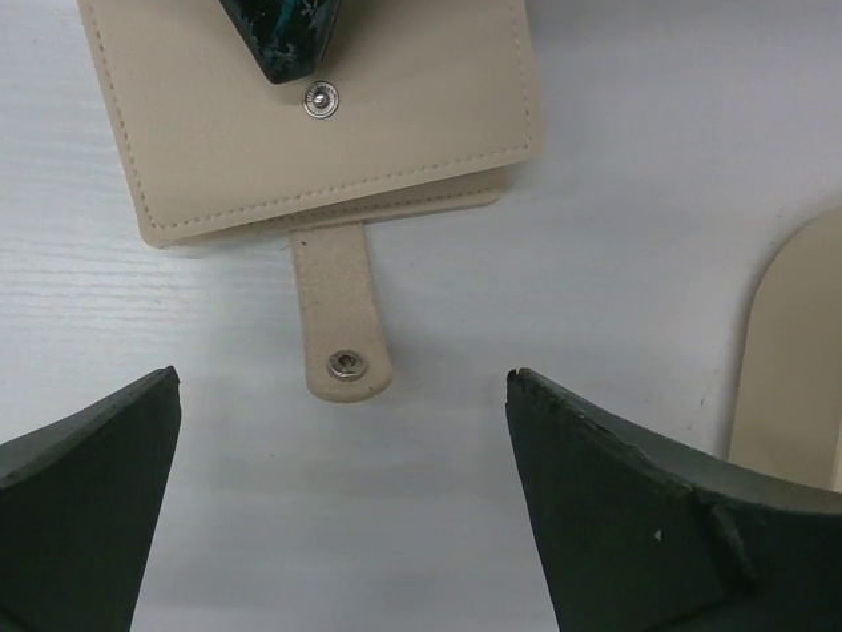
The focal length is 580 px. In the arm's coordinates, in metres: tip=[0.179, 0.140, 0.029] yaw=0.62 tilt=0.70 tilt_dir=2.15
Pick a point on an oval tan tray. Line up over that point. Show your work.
Oval tan tray: pixel (833, 273)
Spot straight below the gripper: (340, 379)
Error right in the picture: about 0.121 m
Error up in the picture: about 0.029 m
Picture right, in the arm's axes = (cos(yaw), sin(yaw)) = (cos(0.62), sin(0.62)) = (0.814, 0.581)
Picture up, in the arm's axes = (-sin(yaw), cos(yaw)) = (-0.581, 0.814)
Move = error right * picture right + error up * picture up = 0.121 * (0.814, 0.581) + 0.029 * (-0.581, 0.814) = (0.082, 0.094) m
Goal = tip + move = (0.179, 0.140) + (0.082, 0.094) = (0.261, 0.234) m
Length of the move = sqrt(0.082^2 + 0.094^2) = 0.125 m
Lined up before the move (within 0.02 m)? 0.125 >= 0.02, so no
